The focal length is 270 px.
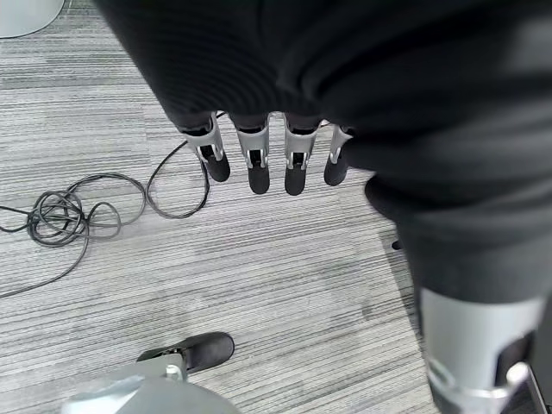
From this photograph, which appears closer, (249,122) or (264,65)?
(264,65)

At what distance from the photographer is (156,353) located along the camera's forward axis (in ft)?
1.75

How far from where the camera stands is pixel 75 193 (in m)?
0.56

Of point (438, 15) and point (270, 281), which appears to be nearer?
point (438, 15)

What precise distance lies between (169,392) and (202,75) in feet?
0.79

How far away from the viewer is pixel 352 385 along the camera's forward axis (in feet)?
2.00

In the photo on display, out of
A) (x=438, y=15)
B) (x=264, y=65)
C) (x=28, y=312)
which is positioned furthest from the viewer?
(x=28, y=312)

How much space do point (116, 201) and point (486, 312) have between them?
650 mm

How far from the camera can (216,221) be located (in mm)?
620

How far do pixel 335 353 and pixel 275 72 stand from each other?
65.9cm

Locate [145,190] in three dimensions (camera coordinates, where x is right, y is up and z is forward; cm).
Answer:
(-29.5, 6.9, 59.7)

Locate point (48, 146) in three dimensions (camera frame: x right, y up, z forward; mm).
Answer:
(-479, 156, 565)

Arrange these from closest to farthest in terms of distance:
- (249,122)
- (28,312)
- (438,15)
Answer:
(438,15) → (249,122) → (28,312)

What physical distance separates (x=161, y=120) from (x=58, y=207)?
0.938 feet

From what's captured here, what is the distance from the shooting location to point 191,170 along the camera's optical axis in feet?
2.08

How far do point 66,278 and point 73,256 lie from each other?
42 mm

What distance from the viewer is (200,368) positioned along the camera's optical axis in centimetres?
52.6

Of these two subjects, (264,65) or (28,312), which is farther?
(28,312)

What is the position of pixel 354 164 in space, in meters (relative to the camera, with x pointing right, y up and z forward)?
(0.020, 0.015, 0.072)

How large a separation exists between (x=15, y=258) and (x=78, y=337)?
0.639 ft

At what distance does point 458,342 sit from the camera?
0.232ft

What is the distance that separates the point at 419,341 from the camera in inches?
26.72

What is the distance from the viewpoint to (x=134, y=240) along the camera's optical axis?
1.864 ft
